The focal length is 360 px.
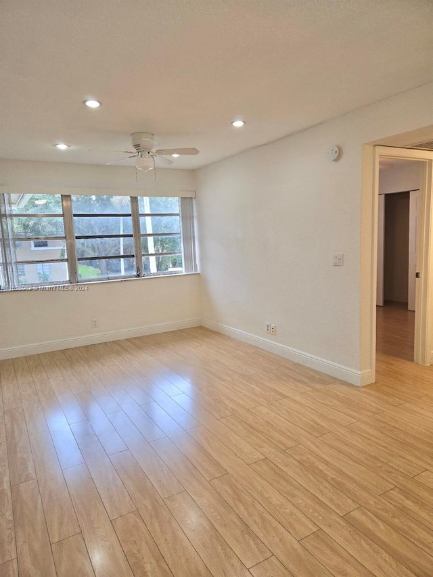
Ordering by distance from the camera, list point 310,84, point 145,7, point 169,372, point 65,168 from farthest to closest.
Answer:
point 65,168
point 169,372
point 310,84
point 145,7

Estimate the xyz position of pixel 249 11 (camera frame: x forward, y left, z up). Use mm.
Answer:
(1717, -158, 1312)

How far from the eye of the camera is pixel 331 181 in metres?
3.57

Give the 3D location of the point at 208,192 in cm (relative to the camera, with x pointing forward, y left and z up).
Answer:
(562, 13, 149)

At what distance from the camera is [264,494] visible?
6.98 feet

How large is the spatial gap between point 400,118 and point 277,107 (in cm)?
98

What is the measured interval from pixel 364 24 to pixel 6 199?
14.6 ft

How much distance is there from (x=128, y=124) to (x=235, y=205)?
2033 mm

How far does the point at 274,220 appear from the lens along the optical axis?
14.3 feet

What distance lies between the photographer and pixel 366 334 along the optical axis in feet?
11.4

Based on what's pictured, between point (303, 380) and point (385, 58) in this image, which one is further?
point (303, 380)

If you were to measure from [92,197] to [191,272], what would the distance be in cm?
193

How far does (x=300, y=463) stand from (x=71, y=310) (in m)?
3.90

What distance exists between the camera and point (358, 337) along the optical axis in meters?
3.47

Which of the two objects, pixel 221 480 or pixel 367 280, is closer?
pixel 221 480

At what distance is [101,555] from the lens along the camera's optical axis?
5.80 feet

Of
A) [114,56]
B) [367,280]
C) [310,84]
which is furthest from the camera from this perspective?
[367,280]

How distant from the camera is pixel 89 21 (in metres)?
1.74

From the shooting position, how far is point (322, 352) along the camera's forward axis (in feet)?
12.8

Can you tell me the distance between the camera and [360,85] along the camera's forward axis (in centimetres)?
265

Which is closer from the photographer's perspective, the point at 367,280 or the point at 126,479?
the point at 126,479

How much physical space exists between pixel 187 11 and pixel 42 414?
3.22m

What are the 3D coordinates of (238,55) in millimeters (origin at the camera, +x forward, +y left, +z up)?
(2125, -129, 1363)
